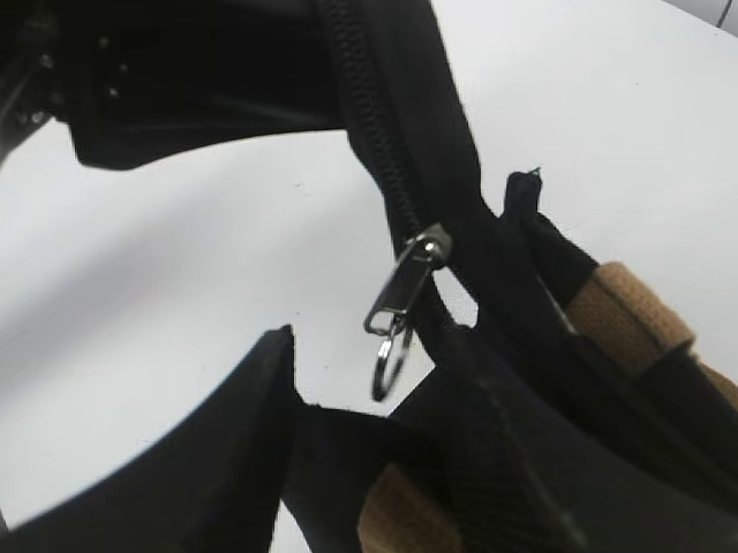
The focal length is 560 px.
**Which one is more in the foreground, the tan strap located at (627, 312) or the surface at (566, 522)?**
the surface at (566, 522)

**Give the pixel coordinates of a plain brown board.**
not in frame

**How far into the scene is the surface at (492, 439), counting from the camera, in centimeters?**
about 7.9 centimetres

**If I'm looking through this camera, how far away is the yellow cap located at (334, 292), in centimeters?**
not in this picture

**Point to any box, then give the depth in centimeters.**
no box in view

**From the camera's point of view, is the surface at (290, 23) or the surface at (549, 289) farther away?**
the surface at (549, 289)

